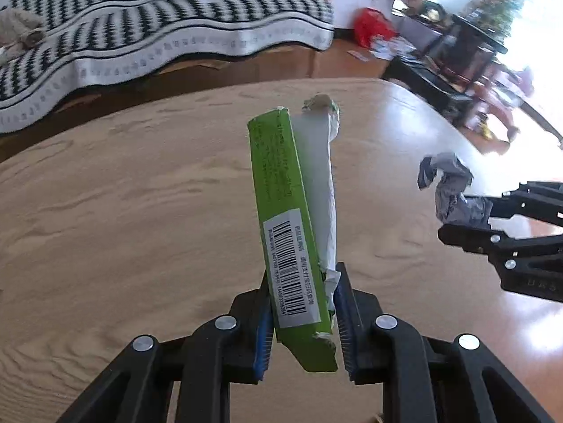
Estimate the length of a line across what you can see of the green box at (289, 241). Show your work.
Real size ≈ 2.0 cm
Endpoints: (263, 246), (314, 238)
Apparent size = √((314 − 263)² + (246 − 238)²) = 52 px
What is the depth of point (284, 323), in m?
0.09
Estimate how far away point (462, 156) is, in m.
0.48
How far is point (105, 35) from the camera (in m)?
0.59
